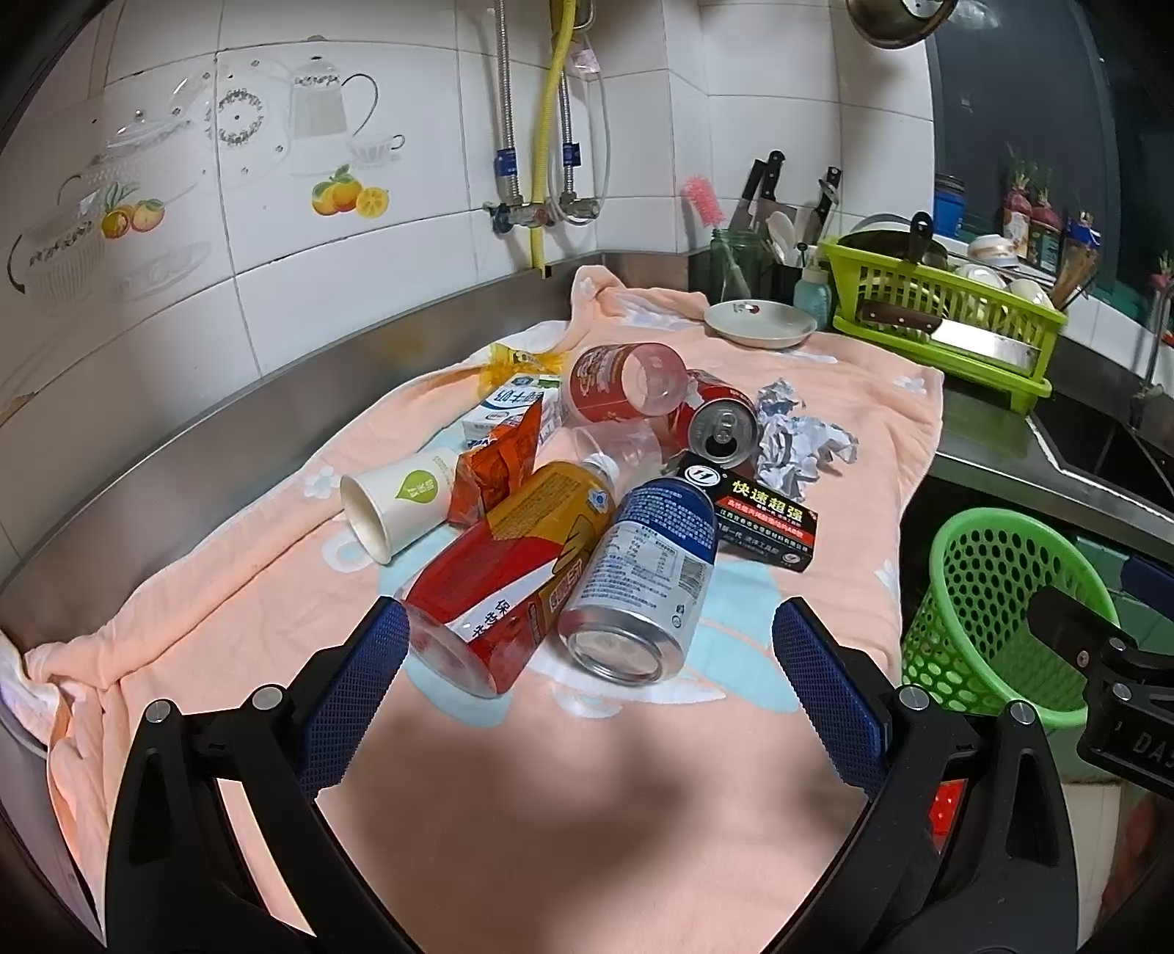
Query: If a vertical crop line were drawn between the paper cup and the red can at (716, 428), which side, right or left, should you keep to retain the paper cup?
Result: left
Query: Consider two claims. First: the red can at (716, 428) is farther from the lens than the red-and-yellow bottle at (506, 580). Second: the red-and-yellow bottle at (506, 580) is farther from the lens than the red can at (716, 428). Which one is correct, the first claim or the second claim?
Result: the first claim
Query: Rotate the picture 90 degrees clockwise. Does the orange wrapper end up below or above the red can at (716, 428)?
Result: above
Query: Working up from the photo's lower edge, would the red-and-yellow bottle at (506, 580) be met later than the red can at (716, 428)?
Result: no
